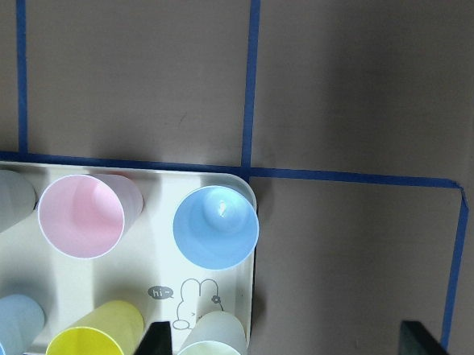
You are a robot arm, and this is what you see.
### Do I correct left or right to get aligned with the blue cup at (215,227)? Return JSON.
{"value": "left"}

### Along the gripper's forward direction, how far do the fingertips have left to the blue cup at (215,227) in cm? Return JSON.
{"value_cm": 24.3}

